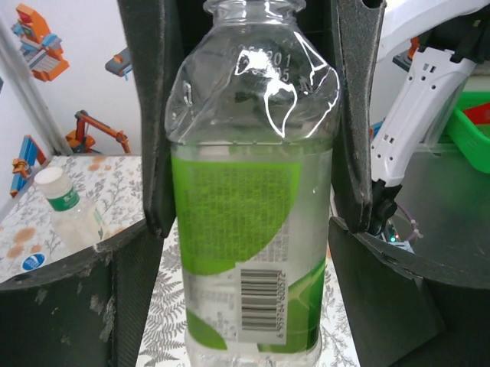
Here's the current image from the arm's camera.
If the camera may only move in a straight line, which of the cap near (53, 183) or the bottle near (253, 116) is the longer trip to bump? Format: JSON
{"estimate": "the cap"}
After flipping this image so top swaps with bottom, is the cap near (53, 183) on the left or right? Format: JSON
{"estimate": "left"}
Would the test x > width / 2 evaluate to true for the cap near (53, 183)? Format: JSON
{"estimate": "no"}
